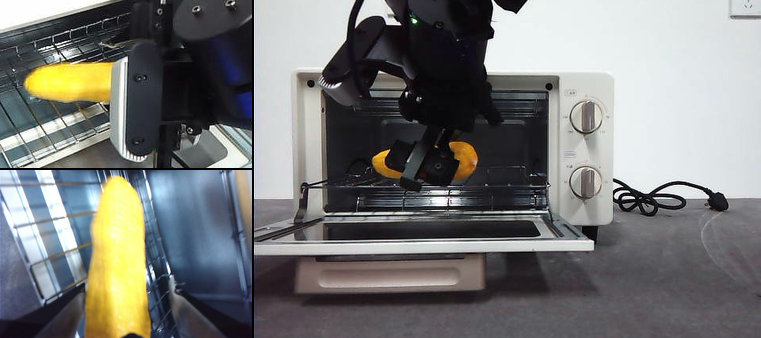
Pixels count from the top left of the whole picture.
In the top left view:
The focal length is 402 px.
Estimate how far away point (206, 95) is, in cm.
27.1
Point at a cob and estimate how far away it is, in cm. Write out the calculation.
Pixel: (69, 83)
Endpoints: (69, 63), (69, 101)
Apparent size = 101 - 63 = 38 px
True size ≈ 3.6 cm
Distance from the camera = focal length × true size / apparent size = 402 × 3.6 / 38 = 38.1 cm
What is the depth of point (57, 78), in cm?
36.9
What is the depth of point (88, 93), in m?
0.356
